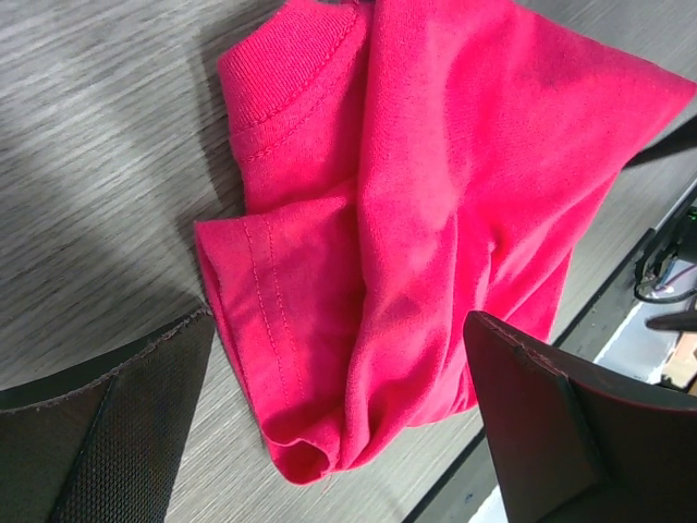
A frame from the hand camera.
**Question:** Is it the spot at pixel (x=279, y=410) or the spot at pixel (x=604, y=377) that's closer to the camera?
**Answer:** The spot at pixel (x=604, y=377).

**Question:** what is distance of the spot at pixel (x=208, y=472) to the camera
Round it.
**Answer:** 7 in.

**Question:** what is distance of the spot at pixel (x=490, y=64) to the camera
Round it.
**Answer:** 6 in.

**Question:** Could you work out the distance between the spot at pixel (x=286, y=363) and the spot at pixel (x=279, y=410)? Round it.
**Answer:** 1 in.

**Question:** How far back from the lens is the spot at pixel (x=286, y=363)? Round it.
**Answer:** 7 in.

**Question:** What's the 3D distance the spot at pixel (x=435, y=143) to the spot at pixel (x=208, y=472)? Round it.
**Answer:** 6 in.

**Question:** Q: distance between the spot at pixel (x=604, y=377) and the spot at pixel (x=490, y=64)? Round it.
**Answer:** 5 in.

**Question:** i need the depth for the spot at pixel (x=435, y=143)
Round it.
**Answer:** 6 in.

